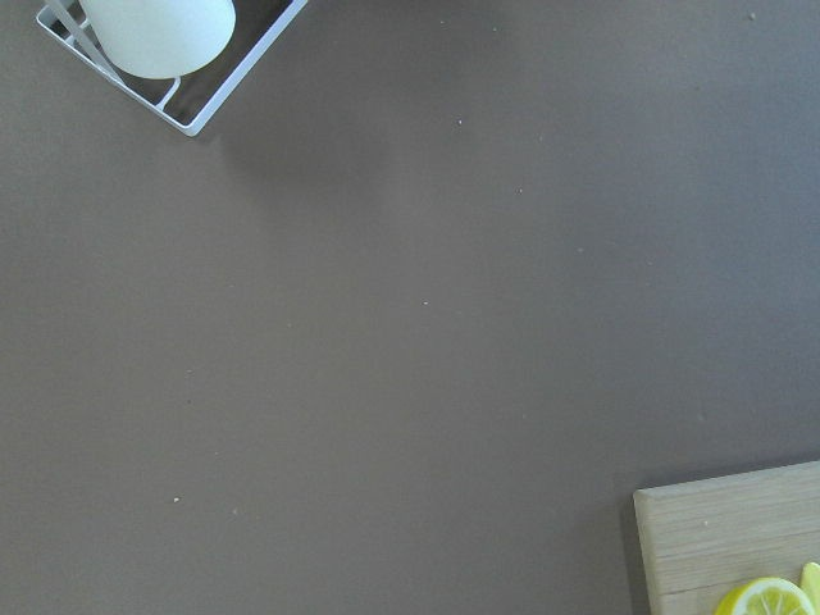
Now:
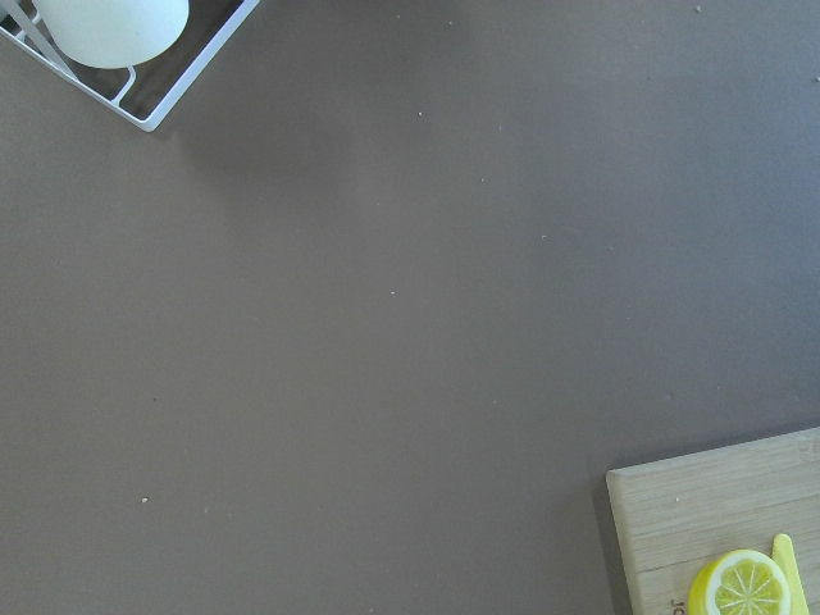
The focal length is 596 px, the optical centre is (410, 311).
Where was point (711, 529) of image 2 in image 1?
[739, 555]
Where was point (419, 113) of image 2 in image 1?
[459, 122]
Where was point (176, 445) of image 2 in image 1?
[210, 446]
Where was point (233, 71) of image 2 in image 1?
[275, 76]
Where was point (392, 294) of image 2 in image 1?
[425, 304]
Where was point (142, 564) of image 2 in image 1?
[176, 560]
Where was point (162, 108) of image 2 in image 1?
[204, 113]
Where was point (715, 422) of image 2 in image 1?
[749, 445]
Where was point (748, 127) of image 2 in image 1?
[799, 142]
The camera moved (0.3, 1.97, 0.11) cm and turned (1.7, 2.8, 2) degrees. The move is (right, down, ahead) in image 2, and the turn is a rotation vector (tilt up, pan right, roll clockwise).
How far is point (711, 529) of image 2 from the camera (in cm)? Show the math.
Match in image 1: (739, 555)
Lens distortion: small
With the camera's turn undone = (739, 555) rotated by (-1.7, -2.8, -2) degrees = (714, 558)
Disparity in y = 558 - 529 = 29 px
Pixels from centre = 558 - 311 = 247 px
Depth = (focal length · move down - pixels from centre · move ahead) / disparity = (596 · 1.97 - 247 · 0.11) / 29 = (1174.12 - 27.17) / 29 = 1146.95 / 29 = 39.6 cm
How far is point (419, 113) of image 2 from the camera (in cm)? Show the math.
Match in image 1: (459, 122)
Lens distortion: small
With the camera's turn undone = (459, 122) rotated by (-1.7, -2.8, -2) degrees = (423, 141)
Disparity in y = 141 - 113 = 28 px
Pixels from centre = 141 - 311 = -170 px
Depth = (focal length · move down - pixels from centre · move ahead) / disparity = (596 · 1.97 - (-170) · 0.11) / 28 = (1174.12 - (-18.7)) / 28 = 1192.82 / 28 = 42.6 cm
